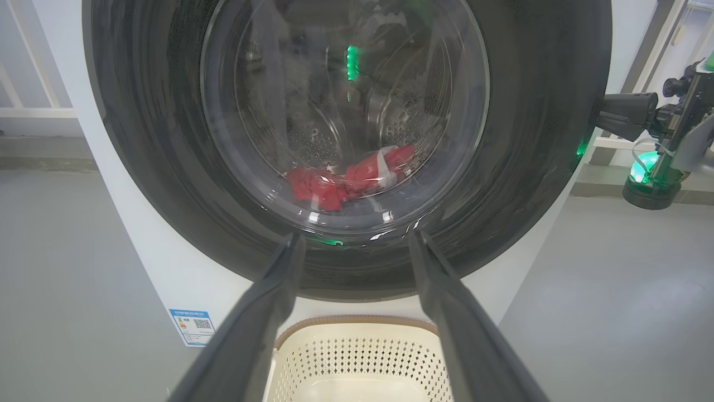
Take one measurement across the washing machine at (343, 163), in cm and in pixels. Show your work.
Actual size ~ 53.7 cm
Edges: (97, 163), (579, 163)
Size in pixels = 579 - 97 = 482 px
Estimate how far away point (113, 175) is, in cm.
31.9
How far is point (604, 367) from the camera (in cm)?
55.7
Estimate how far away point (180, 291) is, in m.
0.43
